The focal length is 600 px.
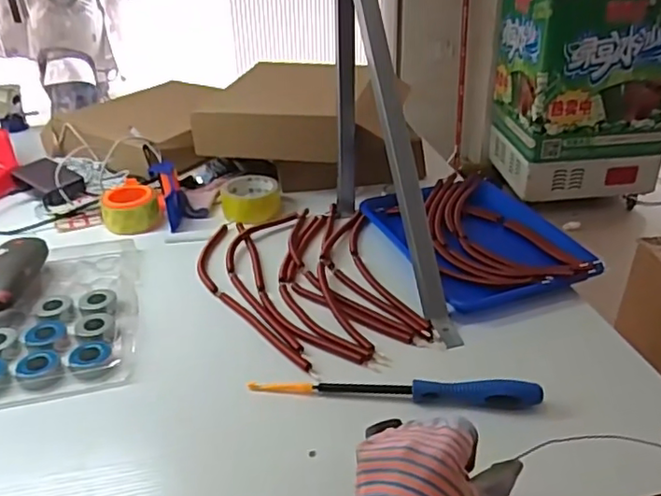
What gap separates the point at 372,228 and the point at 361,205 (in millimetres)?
56

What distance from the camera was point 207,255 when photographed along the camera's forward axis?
891 mm

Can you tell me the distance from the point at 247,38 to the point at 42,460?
2.148m

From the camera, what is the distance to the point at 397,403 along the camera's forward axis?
62.4 cm

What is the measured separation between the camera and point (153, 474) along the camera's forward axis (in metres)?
0.566

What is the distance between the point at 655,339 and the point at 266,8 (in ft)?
5.844

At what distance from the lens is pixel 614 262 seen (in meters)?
2.405

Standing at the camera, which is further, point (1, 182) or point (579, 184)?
point (579, 184)

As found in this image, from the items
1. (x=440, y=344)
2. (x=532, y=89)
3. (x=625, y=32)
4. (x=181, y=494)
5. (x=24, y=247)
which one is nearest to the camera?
(x=181, y=494)

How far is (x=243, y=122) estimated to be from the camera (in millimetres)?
1022

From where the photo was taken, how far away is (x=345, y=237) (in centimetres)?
92.1

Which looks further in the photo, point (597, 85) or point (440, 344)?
point (597, 85)

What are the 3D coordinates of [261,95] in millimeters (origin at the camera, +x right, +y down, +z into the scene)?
(-129, -288, 1154)

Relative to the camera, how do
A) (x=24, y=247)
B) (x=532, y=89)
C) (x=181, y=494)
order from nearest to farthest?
(x=181, y=494)
(x=24, y=247)
(x=532, y=89)

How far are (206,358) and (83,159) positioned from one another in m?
0.603

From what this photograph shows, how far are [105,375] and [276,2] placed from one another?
1924mm

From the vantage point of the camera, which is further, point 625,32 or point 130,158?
point 625,32

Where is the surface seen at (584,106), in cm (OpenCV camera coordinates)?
(91.7, -51.1, 212.5)

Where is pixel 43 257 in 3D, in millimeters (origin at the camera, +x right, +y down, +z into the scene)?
(-381, 13, 828)

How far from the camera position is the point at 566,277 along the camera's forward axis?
0.759m

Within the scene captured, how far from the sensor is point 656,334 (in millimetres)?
1506

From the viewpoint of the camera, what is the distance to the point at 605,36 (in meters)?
1.983

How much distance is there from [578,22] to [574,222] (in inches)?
30.26
